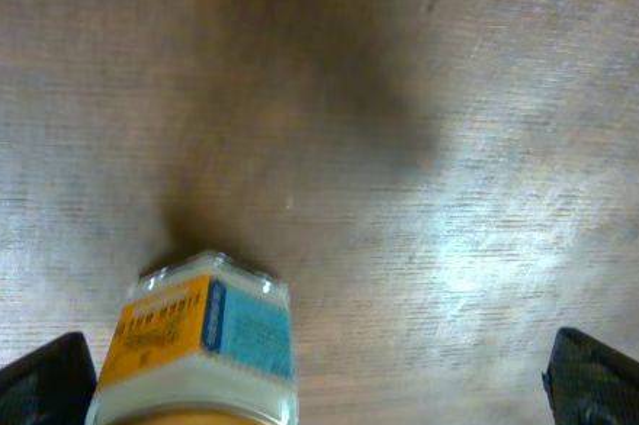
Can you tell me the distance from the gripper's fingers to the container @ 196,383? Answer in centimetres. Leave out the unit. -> 2.5
